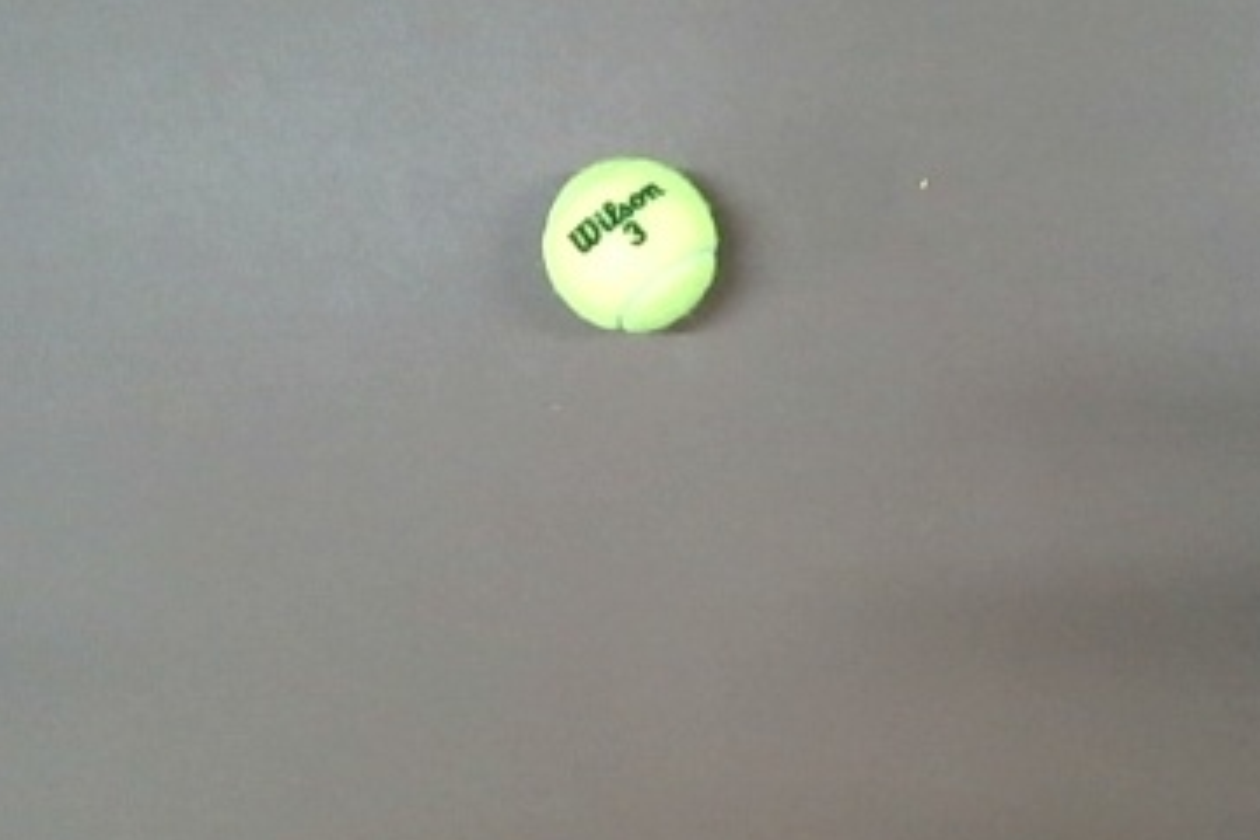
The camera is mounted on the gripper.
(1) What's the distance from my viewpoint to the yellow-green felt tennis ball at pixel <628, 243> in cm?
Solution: around 51.4 cm
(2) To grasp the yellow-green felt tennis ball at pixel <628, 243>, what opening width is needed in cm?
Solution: around 6.6 cm
